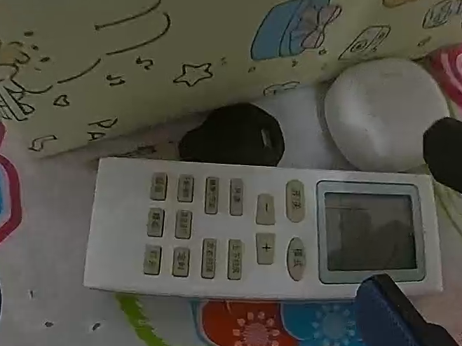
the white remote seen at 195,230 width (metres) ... 0.042
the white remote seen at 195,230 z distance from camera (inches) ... 5.1
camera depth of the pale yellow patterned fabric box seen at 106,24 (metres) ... 0.102
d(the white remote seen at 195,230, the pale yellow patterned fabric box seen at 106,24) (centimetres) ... 6.7
